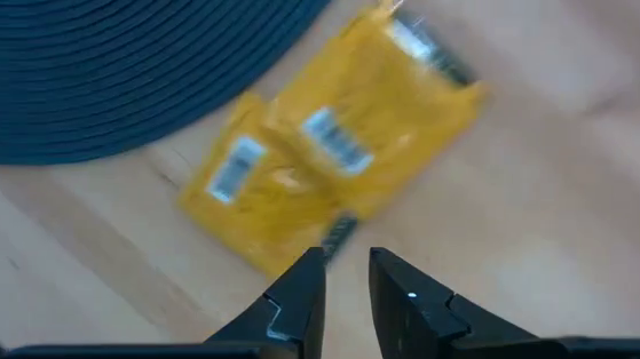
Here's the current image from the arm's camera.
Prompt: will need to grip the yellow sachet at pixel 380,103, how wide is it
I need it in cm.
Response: 7.4 centimetres.

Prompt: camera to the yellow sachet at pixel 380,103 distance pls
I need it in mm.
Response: 156 millimetres.

